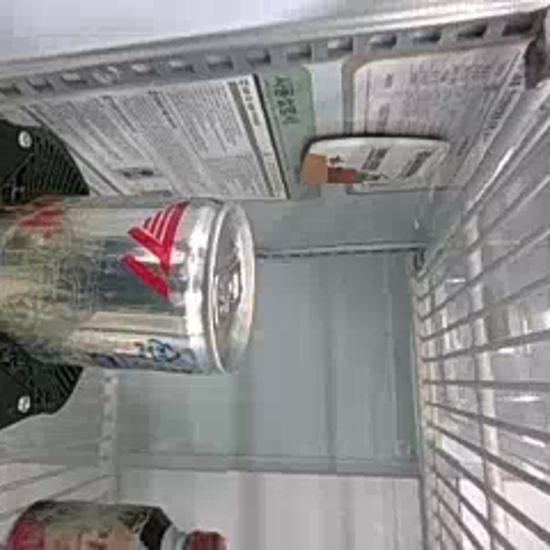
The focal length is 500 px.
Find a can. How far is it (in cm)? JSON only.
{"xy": [108, 280], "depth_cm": 12.7}
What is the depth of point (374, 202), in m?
0.315
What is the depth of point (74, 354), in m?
0.138
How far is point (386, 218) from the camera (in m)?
0.346
